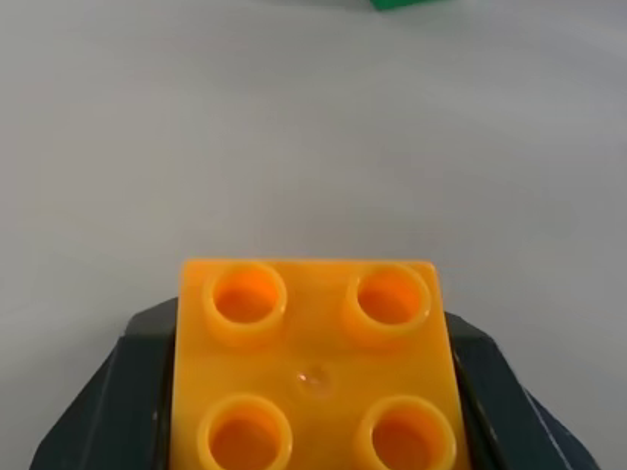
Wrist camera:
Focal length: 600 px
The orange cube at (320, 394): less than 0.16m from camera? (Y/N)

Y.

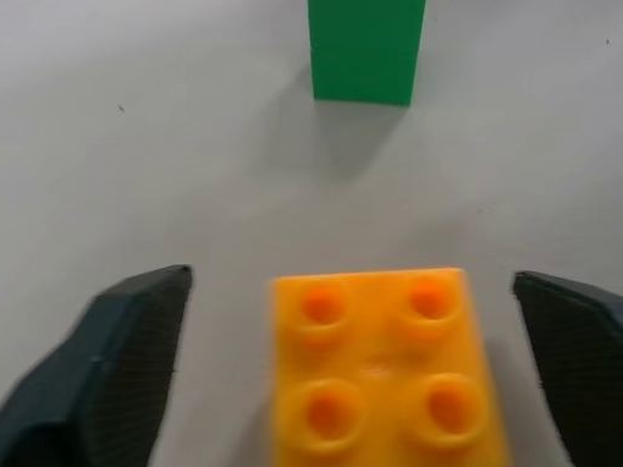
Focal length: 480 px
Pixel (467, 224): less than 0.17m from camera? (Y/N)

Y.

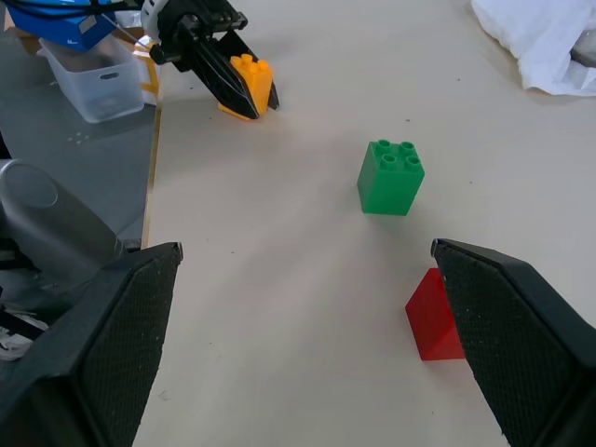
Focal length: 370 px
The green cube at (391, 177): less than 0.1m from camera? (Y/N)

N.

